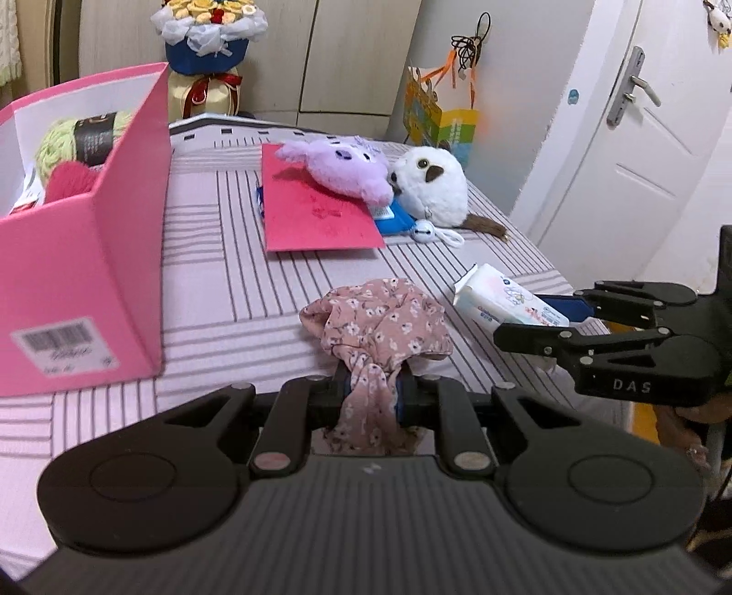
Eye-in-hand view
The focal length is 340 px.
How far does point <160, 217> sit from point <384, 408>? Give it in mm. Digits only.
219

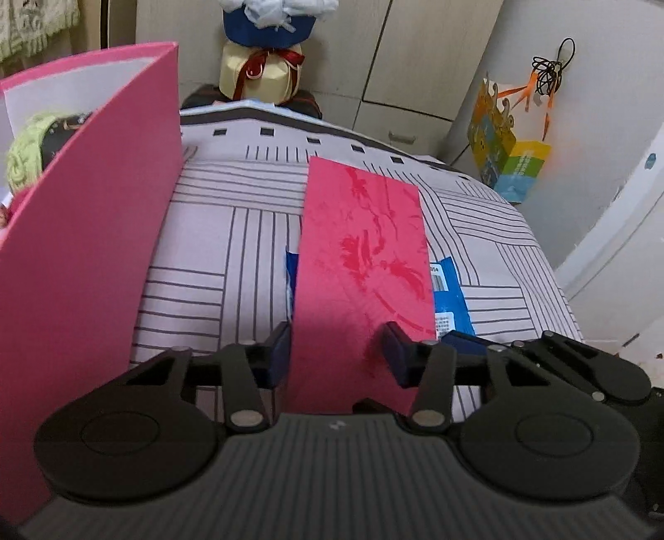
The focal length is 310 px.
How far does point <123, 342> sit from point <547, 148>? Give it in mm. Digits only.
737

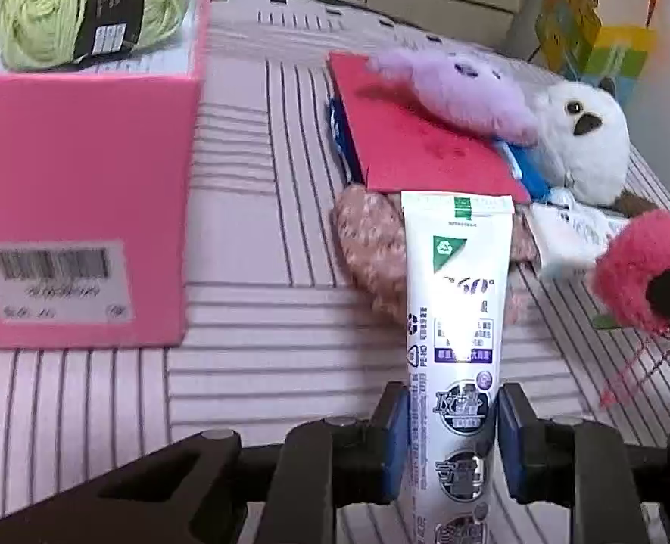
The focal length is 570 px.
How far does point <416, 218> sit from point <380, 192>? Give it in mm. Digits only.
130

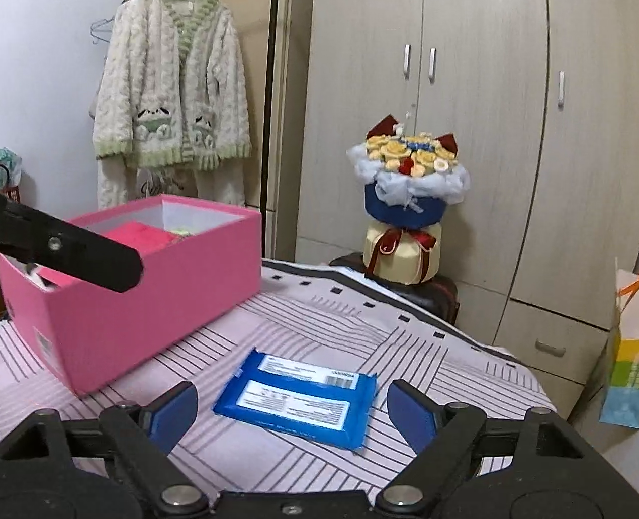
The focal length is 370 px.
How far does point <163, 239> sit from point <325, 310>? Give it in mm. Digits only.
231

